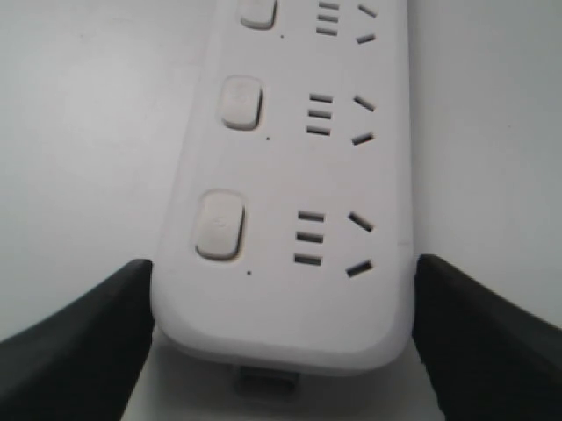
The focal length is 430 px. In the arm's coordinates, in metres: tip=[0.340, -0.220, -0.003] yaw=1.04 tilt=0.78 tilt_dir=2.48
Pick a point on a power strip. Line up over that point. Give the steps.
Power strip: at (299, 175)
Spot straight below the gripper: (285, 305)
Offset right in the picture ≈ 0.003 m
Offset up in the picture ≈ 0.035 m
Picture right, in the arm's axes = (cos(yaw), sin(yaw)) = (cos(1.04), sin(1.04)) = (0.506, 0.862)
Picture up, in the arm's axes = (-sin(yaw), cos(yaw)) = (-0.862, 0.506)
Move = offset right * picture right + offset up * picture up = 0.003 * (0.506, 0.862) + 0.035 * (-0.862, 0.506) = (-0.029, 0.020) m
New position = tip + move = (0.340, -0.220) + (-0.029, 0.020) = (0.311, -0.200) m
Length of the move = sqrt((-0.029)^2 + 0.020^2) = 0.035 m
Lined up already (within 0.02 m)? 0.035 >= 0.02, so no
